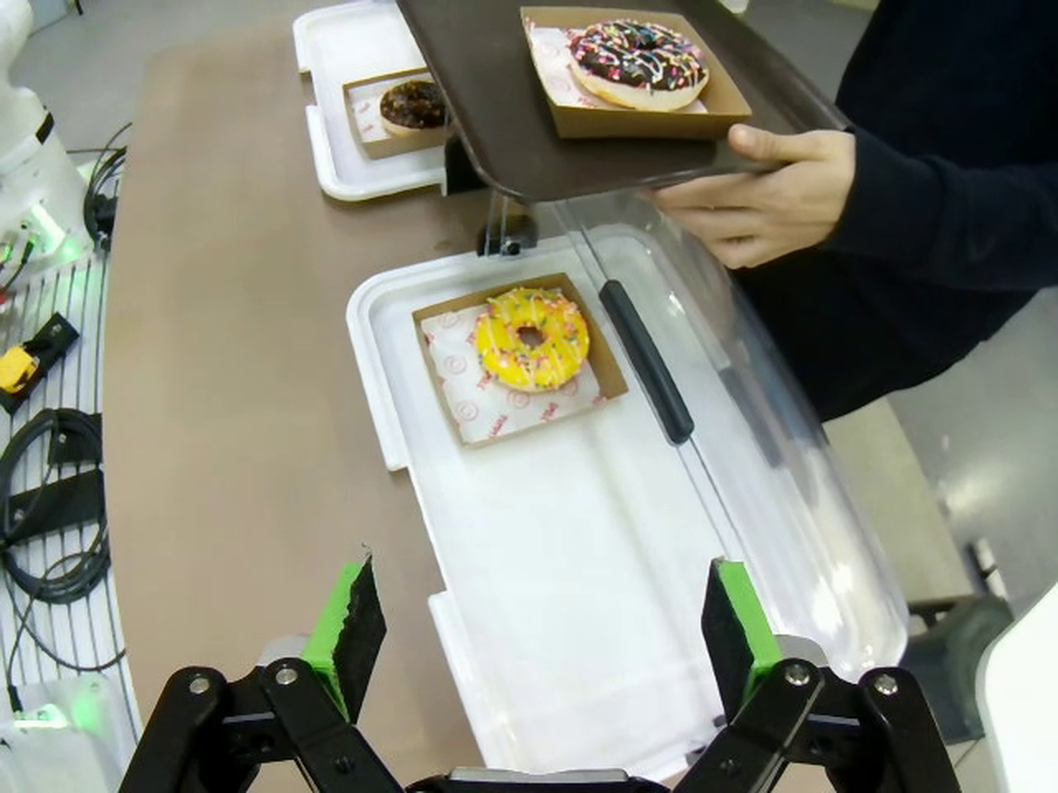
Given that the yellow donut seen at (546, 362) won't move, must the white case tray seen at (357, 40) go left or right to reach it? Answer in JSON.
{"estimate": "right"}
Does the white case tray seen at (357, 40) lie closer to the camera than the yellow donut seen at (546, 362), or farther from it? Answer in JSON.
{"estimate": "farther"}
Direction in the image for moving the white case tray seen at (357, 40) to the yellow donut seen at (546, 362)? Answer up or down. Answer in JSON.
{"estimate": "down"}
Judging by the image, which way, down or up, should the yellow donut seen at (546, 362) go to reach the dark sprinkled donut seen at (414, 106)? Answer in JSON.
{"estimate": "up"}
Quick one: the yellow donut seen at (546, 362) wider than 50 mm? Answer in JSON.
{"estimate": true}
